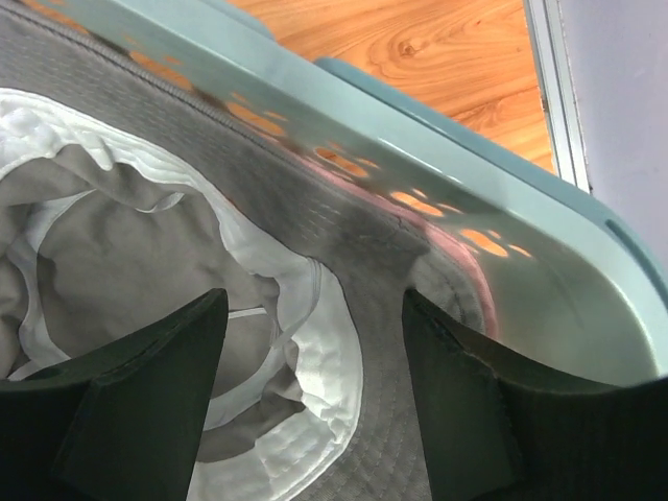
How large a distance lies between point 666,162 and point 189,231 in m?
0.30

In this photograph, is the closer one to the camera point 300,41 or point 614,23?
point 300,41

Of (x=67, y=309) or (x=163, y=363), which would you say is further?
(x=67, y=309)

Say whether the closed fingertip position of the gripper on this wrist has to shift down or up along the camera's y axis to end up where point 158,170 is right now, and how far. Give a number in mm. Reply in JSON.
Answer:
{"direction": "up", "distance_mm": 53}

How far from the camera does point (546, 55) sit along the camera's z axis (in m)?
0.28

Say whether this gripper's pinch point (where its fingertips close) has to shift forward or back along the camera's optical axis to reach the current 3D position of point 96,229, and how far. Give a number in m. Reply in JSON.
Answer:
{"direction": "forward", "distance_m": 0.064}

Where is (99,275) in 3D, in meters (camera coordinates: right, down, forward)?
(-0.125, 0.015, 0.218)

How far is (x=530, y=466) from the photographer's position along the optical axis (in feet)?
0.19

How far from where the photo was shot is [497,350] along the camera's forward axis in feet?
0.30

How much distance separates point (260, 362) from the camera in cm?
23.0

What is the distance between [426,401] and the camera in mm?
112

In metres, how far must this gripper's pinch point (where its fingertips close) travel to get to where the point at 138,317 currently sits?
0.13

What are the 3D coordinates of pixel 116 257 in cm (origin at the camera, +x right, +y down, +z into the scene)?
(-11.6, 0.5, 21.8)

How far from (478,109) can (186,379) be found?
237 millimetres

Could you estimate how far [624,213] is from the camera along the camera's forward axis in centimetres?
30.4

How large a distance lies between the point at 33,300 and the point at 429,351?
8.32 inches

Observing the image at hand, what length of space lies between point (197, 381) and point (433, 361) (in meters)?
0.07

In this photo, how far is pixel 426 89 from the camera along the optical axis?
25.0 centimetres

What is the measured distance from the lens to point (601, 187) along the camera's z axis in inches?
12.30

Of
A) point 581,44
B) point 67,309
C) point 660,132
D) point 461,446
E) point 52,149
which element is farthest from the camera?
point 581,44

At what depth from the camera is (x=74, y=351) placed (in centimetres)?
22.0

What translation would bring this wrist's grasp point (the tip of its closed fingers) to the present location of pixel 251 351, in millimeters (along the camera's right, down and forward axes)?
(-39, 39, 81)

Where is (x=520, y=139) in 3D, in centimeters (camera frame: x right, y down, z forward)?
(12.6, -7.2, 26.8)

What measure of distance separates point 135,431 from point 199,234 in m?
0.15

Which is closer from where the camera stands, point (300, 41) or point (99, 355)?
point (99, 355)

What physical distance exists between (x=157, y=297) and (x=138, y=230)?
39mm

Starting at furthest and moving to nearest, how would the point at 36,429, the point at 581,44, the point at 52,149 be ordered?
the point at 581,44 > the point at 52,149 > the point at 36,429
